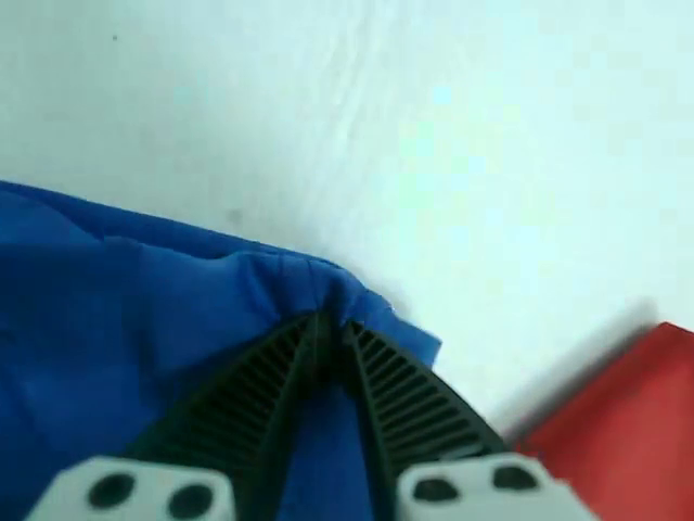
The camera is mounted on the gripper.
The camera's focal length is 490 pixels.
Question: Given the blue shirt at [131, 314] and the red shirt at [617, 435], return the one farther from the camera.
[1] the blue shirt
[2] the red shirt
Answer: [2] the red shirt

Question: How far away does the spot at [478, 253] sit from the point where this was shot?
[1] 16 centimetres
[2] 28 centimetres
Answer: [1] 16 centimetres

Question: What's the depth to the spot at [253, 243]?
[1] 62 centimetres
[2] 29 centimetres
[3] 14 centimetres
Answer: [3] 14 centimetres

